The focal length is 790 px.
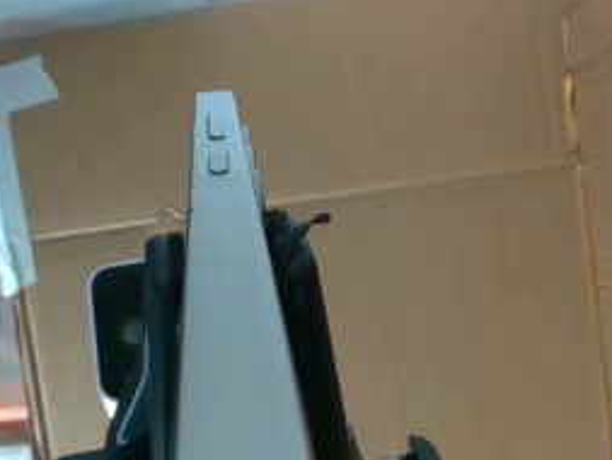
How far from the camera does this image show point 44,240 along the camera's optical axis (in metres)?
0.824

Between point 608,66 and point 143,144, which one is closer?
point 608,66

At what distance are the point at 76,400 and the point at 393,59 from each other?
487mm

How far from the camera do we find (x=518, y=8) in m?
0.804

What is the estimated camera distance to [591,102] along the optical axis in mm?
752

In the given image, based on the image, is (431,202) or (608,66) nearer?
(608,66)

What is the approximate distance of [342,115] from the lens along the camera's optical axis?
2.660ft

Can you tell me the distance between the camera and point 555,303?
800 mm

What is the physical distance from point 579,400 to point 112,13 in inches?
24.44

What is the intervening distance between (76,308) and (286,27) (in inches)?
14.44

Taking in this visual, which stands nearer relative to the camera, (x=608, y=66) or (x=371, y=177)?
(x=608, y=66)

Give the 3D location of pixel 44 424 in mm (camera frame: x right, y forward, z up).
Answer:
(-284, 824, -212)

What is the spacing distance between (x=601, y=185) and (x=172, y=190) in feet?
1.364

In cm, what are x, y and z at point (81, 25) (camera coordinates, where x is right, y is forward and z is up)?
(-23.8, 82.3, 21.5)

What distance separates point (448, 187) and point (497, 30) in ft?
0.531

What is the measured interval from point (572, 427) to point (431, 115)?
343 millimetres

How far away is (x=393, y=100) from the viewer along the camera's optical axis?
809 millimetres

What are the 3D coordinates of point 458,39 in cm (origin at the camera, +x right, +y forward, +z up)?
(15.0, 80.6, 18.8)

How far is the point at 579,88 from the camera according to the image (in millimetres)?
779

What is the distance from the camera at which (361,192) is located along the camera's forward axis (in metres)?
0.809

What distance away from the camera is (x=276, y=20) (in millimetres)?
814
